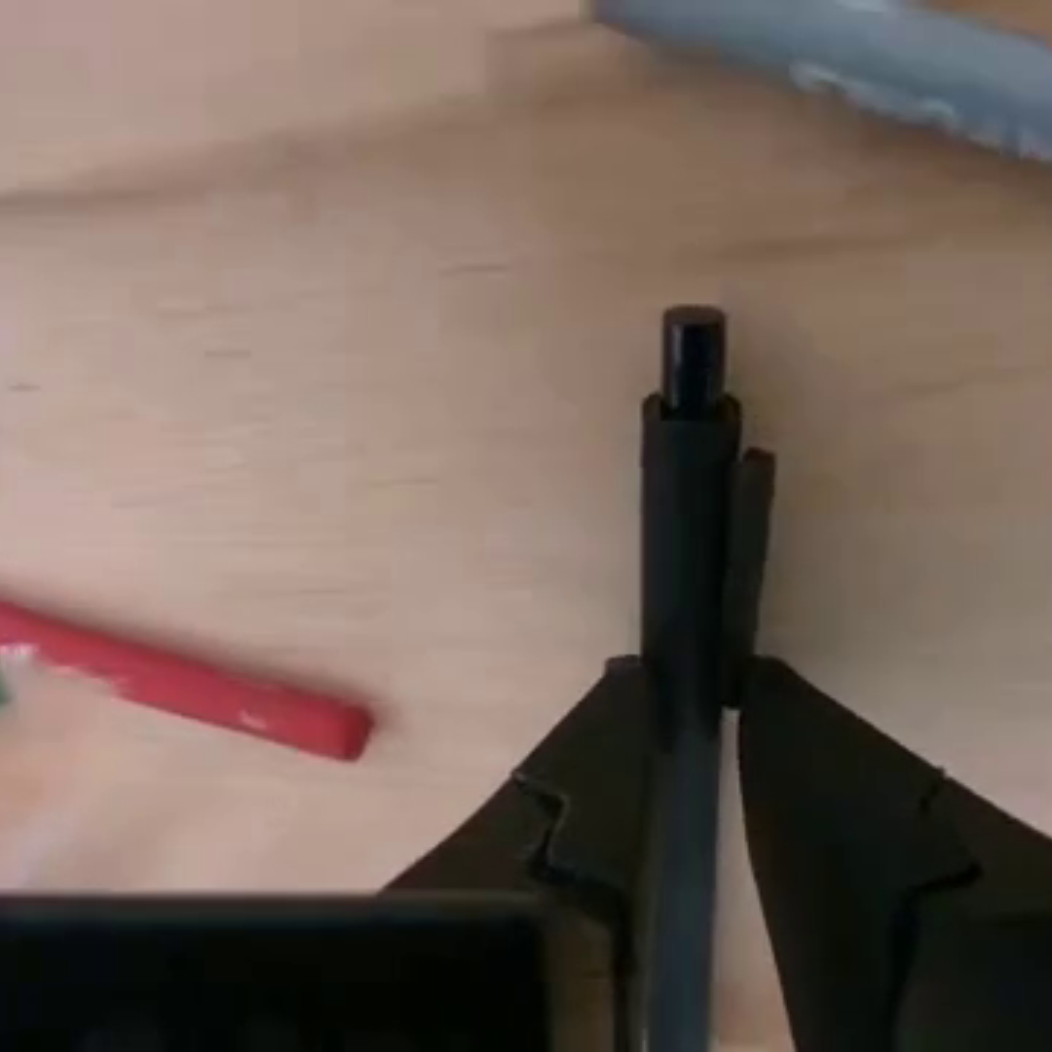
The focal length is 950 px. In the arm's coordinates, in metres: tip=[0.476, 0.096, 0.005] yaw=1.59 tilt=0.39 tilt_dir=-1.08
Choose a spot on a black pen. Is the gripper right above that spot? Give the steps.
Black pen: pixel (688, 556)
Going straight down, the gripper lands at: (709, 693)
Gap right in the picture ≈ -0.003 m
Gap up in the picture ≈ 0.019 m
Picture right, in the arm's axes = (cos(yaw), sin(yaw)) = (cos(1.59), sin(1.59)) = (-0.019, 1.000)
Picture up, in the arm's axes = (-sin(yaw), cos(yaw)) = (-1.000, -0.019)
Move = gap right * picture right + gap up * picture up = -0.003 * (-0.019, 1.000) + 0.019 * (-1.000, -0.019) = (-0.019, -0.003) m
New position = tip + move = (0.476, 0.096) + (-0.019, -0.003) = (0.457, 0.093) m
Distance to move = sqrt((-0.019)^2 + (-0.003)^2) = 0.019 m
Lined up (within 0.02 m)? 0.019 < 0.02, so yes
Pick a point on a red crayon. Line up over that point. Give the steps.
Red crayon: pixel (130, 670)
Going straight down, the gripper lands at: (709, 693)
Gap right in the picture ≈ -0.088 m
Gap up in the picture ≈ -0.020 m, ignoring height (the point only appears above the landing spot because of the viewpoint)
Picture right, in the arm's axes = (cos(yaw), sin(yaw)) = (cos(1.59), sin(1.59)) = (-0.019, 1.000)
Picture up, in the arm's axes = (-sin(yaw), cos(yaw)) = (-1.000, -0.019)
Move = gap right * picture right + gap up * picture up = -0.088 * (-0.019, 1.000) + (-0.020) * (-1.000, -0.019) = (0.022, -0.088) m
New position = tip + move = (0.476, 0.096) + (0.022, -0.088) = (0.498, 0.008) m
Distance to move = sqrt(0.022^2 + (-0.088)^2) = 0.091 m
Already lined up (within 0.02 m)? 0.091 >= 0.02, so no
